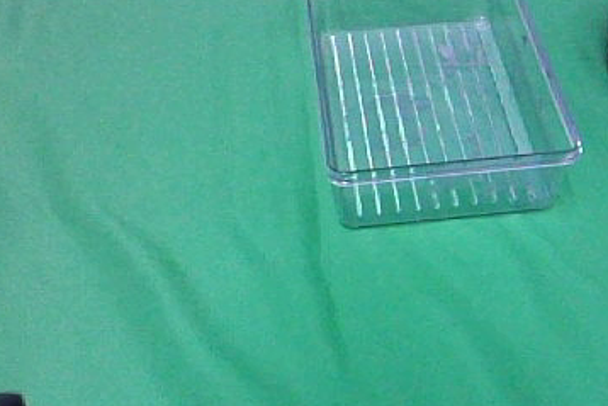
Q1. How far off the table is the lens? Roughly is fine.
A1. 14 in

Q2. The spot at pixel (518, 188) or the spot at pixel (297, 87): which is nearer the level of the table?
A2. the spot at pixel (297, 87)

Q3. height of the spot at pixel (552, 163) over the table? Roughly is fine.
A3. 2 in

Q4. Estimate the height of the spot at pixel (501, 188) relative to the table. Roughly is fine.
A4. 1 in

